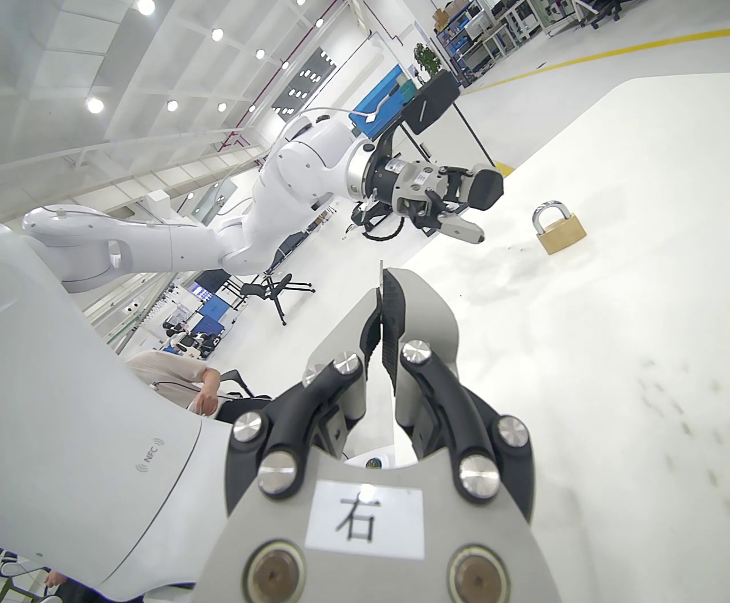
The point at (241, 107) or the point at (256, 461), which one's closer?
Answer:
point at (256, 461)
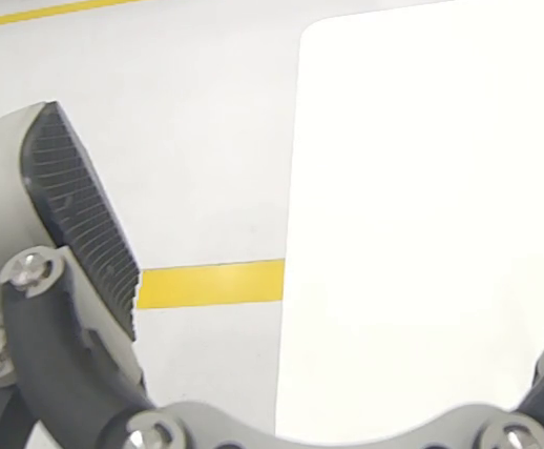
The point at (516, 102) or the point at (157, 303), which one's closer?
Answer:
point at (516, 102)
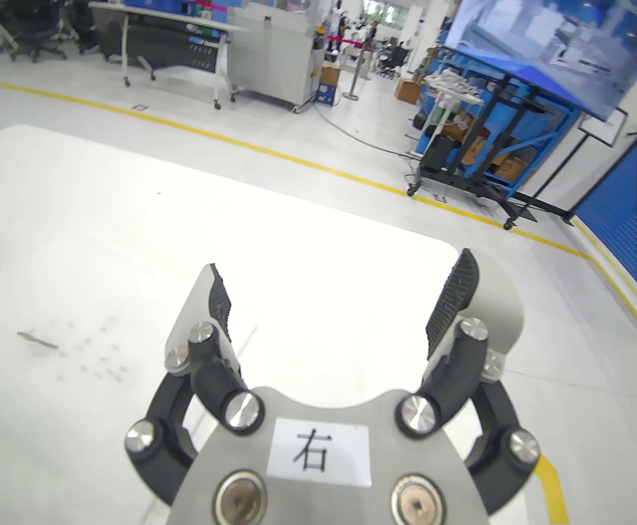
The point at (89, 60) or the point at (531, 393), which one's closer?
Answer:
point at (531, 393)
